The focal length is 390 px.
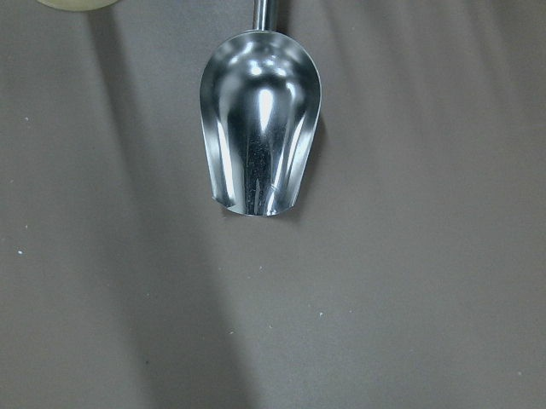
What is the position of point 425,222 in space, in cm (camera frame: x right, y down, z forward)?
(13.1, 1.7, 34.3)

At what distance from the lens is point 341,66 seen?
34.7 cm

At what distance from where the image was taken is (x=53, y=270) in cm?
34.6

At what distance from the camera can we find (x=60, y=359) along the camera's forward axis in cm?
34.4

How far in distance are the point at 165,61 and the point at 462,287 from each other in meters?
0.33

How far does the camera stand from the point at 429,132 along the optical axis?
345 millimetres

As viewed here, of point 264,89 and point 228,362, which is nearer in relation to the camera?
point 264,89

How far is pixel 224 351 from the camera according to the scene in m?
0.34

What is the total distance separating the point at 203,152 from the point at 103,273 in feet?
0.45

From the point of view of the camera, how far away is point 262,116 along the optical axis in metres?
0.32

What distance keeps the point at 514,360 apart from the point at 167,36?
16.34 inches

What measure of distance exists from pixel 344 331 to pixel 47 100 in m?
0.33

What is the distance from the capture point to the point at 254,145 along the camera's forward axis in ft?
1.04

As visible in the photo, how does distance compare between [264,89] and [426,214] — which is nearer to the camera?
[264,89]

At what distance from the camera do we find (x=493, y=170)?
34.3 cm

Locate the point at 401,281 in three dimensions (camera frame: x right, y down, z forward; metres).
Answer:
(0.110, 0.068, 0.343)

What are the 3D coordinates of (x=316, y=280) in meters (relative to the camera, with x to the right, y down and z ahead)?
(0.037, 0.068, 0.343)

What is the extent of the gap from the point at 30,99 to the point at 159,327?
232 millimetres

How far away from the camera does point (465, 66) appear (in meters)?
0.34

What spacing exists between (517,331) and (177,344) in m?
0.29
